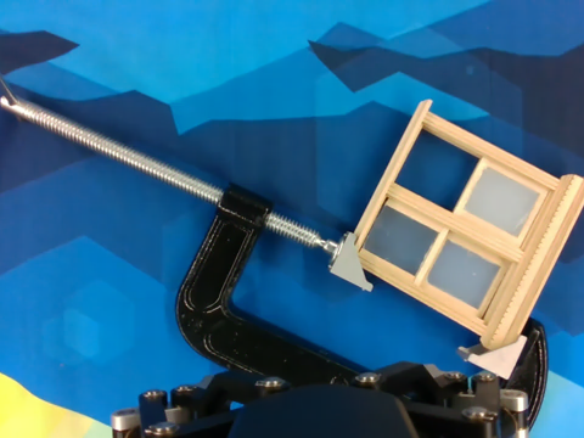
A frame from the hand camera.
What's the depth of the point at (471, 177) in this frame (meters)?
roughly 0.435 m
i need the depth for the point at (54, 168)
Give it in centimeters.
roughly 45.6 cm
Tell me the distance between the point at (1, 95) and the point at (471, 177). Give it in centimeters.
roughly 38.1 cm
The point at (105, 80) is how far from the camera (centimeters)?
roughly 45.5 cm
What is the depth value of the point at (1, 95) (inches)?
roughly 18.0 in
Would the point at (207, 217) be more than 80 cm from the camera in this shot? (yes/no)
no
